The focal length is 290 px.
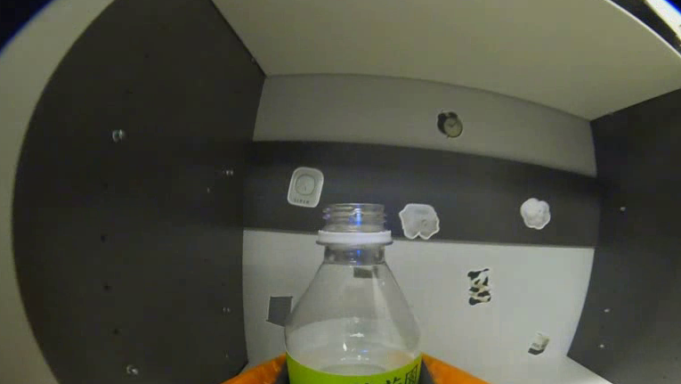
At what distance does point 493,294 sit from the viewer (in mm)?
283

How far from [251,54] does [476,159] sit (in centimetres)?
29.9

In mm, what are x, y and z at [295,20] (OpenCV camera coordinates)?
(-45, -194, 230)

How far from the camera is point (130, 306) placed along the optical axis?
122mm

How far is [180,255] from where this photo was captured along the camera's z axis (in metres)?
0.188

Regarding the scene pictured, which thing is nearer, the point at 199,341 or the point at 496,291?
the point at 199,341

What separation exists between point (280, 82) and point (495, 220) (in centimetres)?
32.8

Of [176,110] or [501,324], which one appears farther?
[501,324]

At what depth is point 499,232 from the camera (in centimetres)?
29.3

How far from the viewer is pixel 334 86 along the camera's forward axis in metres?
0.335

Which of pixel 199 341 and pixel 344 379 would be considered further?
pixel 199 341

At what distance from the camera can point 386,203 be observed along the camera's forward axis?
1.009ft

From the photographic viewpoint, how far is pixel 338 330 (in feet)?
0.329

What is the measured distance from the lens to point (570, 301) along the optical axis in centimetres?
27.0

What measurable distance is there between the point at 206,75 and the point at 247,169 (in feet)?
0.466

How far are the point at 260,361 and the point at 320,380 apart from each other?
0.269 m

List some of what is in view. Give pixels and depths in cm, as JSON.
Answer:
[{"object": "cabinet", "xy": [143, 202], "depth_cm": 14.7}, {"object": "back wall", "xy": [410, 113], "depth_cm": 32.3}, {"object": "bottle", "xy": [353, 363], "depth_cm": 9.1}]

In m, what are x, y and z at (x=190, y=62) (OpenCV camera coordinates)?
(-0.115, -0.118, 0.178)
